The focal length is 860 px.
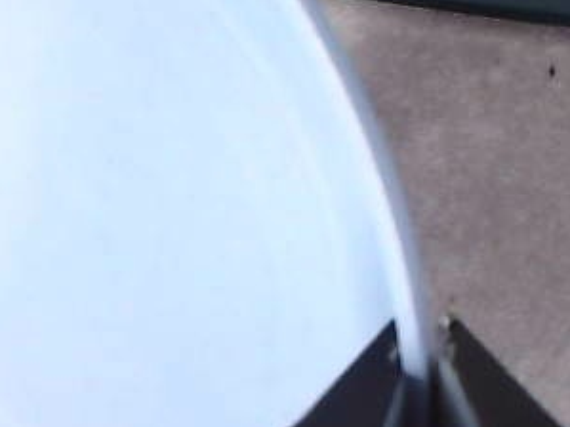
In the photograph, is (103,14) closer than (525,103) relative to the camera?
Yes

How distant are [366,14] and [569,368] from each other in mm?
177

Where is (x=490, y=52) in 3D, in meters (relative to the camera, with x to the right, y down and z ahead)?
(0.084, -0.067, 0.346)

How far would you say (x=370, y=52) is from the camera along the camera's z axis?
373mm

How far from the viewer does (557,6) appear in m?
0.329

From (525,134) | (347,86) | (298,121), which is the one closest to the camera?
(347,86)

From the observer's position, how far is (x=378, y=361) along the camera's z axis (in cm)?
11.3

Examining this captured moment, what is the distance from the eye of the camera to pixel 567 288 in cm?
31.0

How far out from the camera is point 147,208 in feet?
0.559

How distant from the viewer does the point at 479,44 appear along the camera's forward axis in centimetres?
34.9

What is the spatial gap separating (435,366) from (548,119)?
9.27 inches

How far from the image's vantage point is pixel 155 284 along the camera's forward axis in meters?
0.175

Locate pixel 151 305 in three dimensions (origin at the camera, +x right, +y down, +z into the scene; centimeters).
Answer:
(-2.6, 1.8, 17.7)

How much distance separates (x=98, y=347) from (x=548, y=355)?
181 mm

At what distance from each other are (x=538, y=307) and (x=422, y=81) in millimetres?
109

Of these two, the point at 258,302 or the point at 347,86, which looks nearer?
the point at 347,86

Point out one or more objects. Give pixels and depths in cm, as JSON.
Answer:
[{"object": "plate", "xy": [44, 162], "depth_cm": 18.3}]

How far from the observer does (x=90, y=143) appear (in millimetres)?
175
